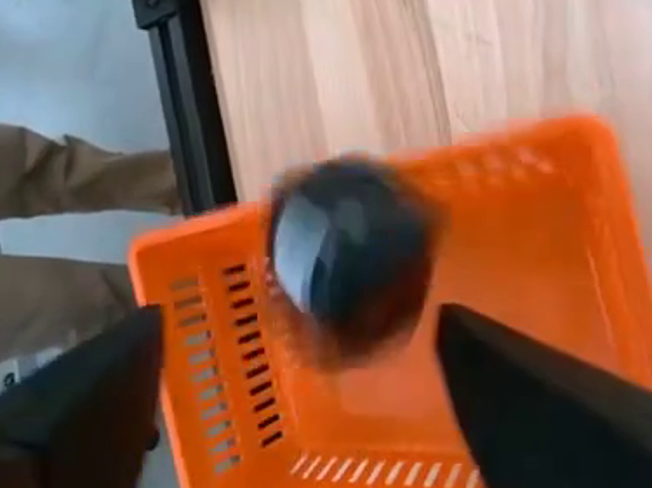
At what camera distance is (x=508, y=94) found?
0.176 m

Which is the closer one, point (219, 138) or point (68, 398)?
point (68, 398)

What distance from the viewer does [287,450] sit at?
0.217m

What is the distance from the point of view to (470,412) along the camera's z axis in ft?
0.319

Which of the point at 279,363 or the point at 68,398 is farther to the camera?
the point at 279,363

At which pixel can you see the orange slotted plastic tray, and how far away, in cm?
(571, 271), 17.6 cm

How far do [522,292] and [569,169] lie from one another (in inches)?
1.85

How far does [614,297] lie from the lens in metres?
0.153

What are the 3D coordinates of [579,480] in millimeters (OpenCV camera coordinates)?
(30, 28, 72)

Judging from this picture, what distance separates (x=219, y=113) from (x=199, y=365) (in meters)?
0.104

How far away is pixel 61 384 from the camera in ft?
0.225

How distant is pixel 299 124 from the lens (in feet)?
0.695

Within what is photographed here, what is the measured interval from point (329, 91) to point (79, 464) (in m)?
0.164

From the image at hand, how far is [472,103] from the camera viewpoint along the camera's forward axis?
18.1cm

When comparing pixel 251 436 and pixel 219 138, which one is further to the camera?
pixel 219 138

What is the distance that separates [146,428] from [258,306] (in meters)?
0.127

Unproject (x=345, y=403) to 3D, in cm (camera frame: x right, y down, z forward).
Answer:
(0.6, 6.0, 21.5)

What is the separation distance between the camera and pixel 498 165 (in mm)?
144
